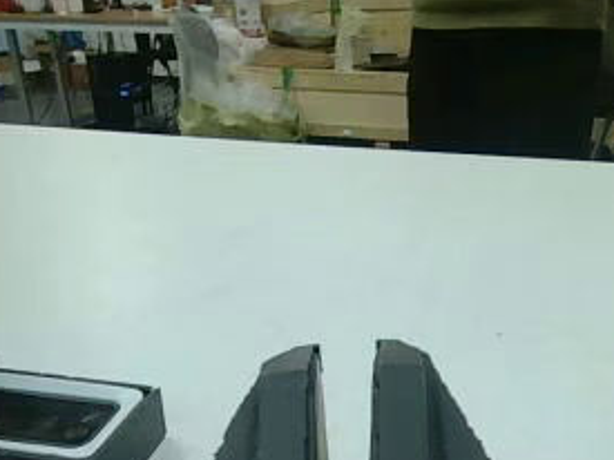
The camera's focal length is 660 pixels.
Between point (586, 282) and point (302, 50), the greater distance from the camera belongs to point (302, 50).
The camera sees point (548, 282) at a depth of 0.4 metres.
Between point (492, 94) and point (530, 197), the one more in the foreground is point (530, 197).
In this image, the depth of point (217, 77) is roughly 2.8 metres.
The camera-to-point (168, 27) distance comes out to 3.2 metres.
